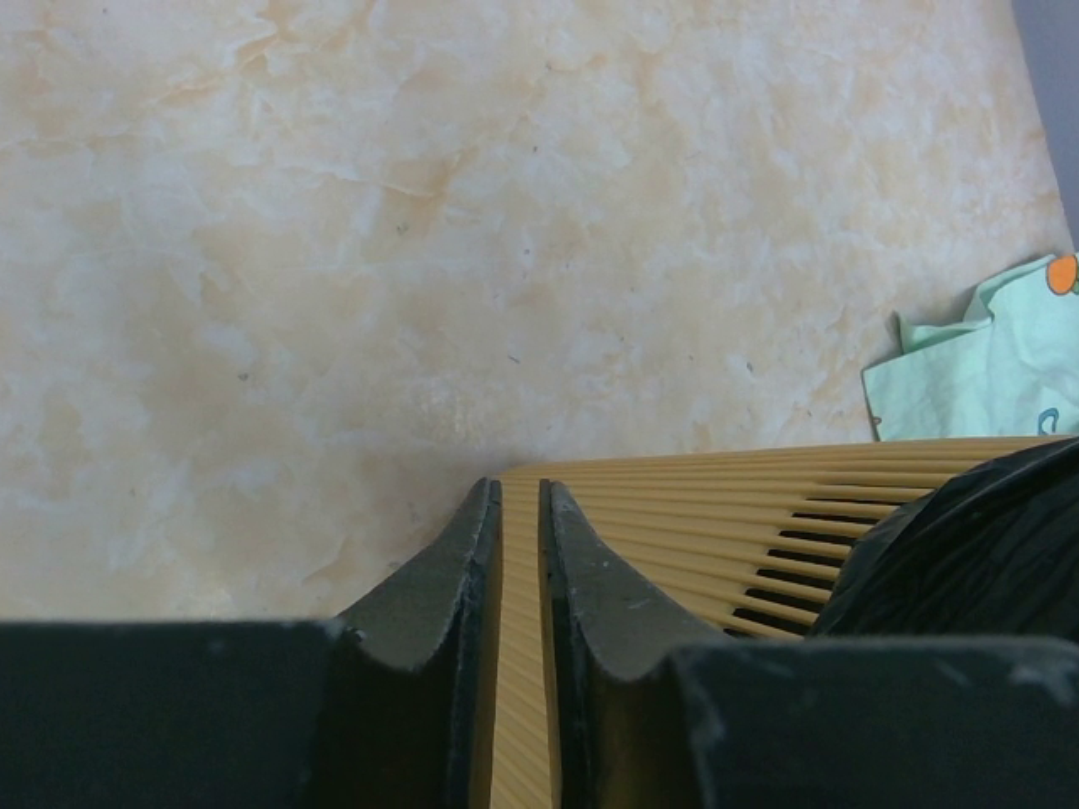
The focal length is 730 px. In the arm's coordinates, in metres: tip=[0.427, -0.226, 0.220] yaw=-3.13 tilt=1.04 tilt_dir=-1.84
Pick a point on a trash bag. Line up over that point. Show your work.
Trash bag: pixel (992, 572)
Spot straight below the gripper: (329, 490)
Gap right in the image ≈ 0.085 m
Gap up in the image ≈ -0.014 m
Image right, in the arm's axes = (cos(yaw), sin(yaw)) = (cos(-3.13), sin(-3.13)) = (-1.000, -0.012)
Image up, in the arm's axes = (-sin(yaw), cos(yaw)) = (0.012, -1.000)
Move = gap right * image right + gap up * image up = 0.085 * (-1.000, -0.012) + (-0.014) * (0.012, -1.000) = (-0.085, 0.013) m
Target = tip + move = (0.427, -0.226) + (-0.085, 0.013) = (0.342, -0.213) m
Length of the move = sqrt((-0.085)^2 + 0.013^2) = 0.086 m
Already lined up (within 0.02 m)? 0.086 >= 0.02, so no
